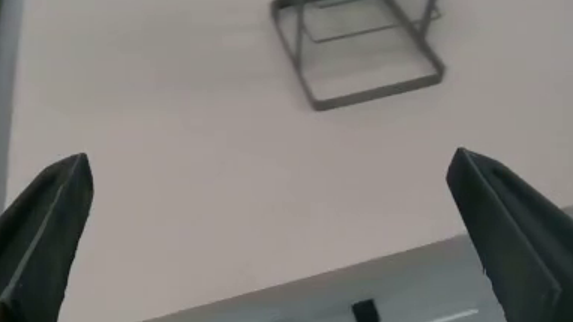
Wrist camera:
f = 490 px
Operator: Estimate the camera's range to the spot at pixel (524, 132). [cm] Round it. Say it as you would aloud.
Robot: forty centimetres
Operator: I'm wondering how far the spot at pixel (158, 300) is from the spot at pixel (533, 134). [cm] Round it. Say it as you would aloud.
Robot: thirty-one centimetres
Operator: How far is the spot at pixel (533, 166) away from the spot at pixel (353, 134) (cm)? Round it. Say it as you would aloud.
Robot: thirteen centimetres
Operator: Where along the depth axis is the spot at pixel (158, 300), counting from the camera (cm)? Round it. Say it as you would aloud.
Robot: thirty centimetres
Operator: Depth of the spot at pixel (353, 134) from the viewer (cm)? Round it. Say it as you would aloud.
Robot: thirty-nine centimetres
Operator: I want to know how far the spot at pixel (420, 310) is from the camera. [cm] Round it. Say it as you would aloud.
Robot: fifty-one centimetres
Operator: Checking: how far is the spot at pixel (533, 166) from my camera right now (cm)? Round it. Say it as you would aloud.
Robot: thirty-seven centimetres
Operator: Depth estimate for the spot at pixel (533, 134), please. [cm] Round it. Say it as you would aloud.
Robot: thirty-nine centimetres
